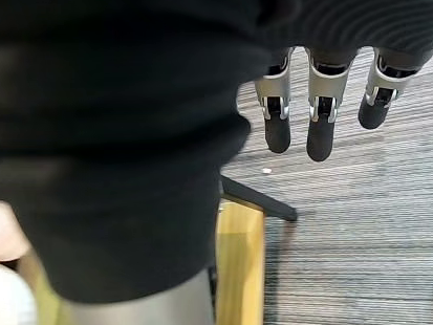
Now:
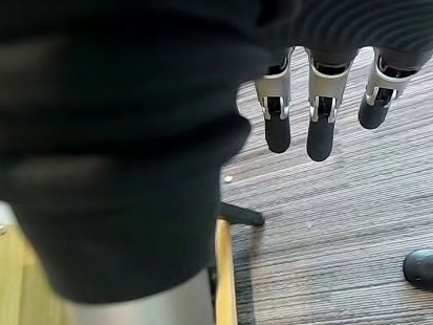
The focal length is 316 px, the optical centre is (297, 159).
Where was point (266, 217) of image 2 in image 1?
[300, 214]
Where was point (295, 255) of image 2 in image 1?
[324, 255]
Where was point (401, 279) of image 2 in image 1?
[432, 298]
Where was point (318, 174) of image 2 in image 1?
[357, 179]
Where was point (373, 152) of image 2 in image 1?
[418, 164]
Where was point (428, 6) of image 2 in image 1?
on the gripper
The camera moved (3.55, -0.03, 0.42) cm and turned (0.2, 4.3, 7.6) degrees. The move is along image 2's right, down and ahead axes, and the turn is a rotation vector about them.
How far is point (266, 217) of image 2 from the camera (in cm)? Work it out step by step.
In image 1: (300, 214)
Lens distortion: small
With the camera's turn undone = (300, 214) rotated by (-0.2, -4.3, -7.6) degrees = (284, 216)
Shift in x = 284 - 266 = 18 px
Pixels from centre = 284 - 297 = -13 px
Depth = (focal length * move right - pixels from centre * move ahead) / shift = (316 * 3.55 - (-13) * 0.42) / 18 = (1121.8 - (-5.46)) / 18 = 1127.26 / 18 = 62.6 cm
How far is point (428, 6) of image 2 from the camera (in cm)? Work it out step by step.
In image 1: it moves with the camera, so can't triangulate
Estimated depth ≈ 6.3 cm
